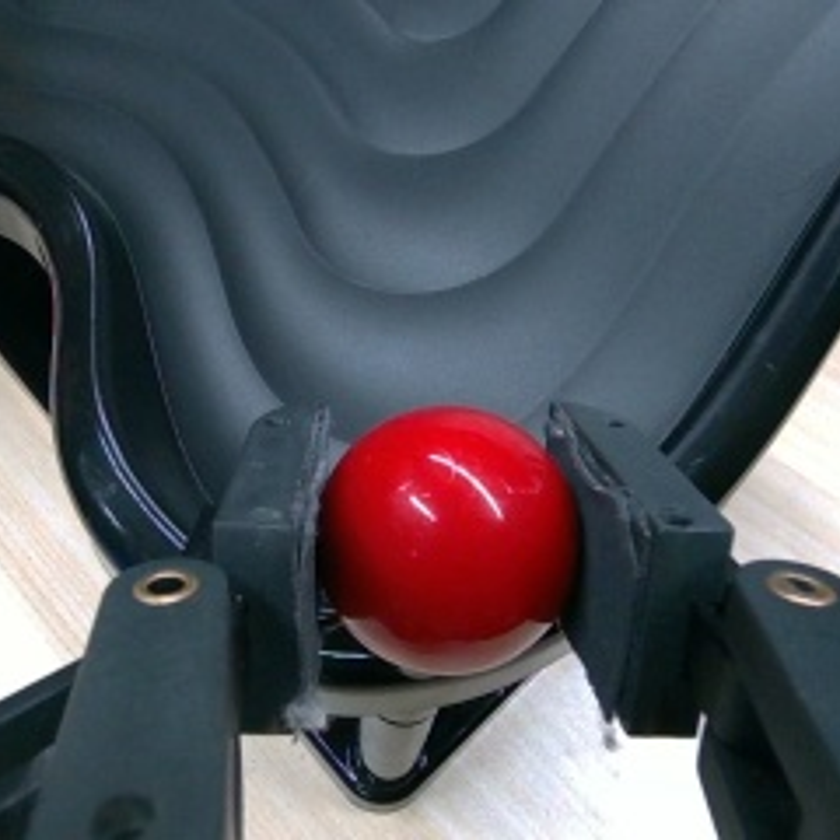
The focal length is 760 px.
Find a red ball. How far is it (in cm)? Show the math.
Position in the image: (446, 505)
Endpoints: (448, 407), (448, 673)
Size in the image = 673 − 407 = 266 px
Physical size ≈ 3.1 cm
Depth = focal length × physical size / size in the image = 760 × 3.1 / 266 = 8.9 cm
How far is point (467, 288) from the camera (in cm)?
16.8
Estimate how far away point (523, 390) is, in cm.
15.4
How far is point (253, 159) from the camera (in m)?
0.190
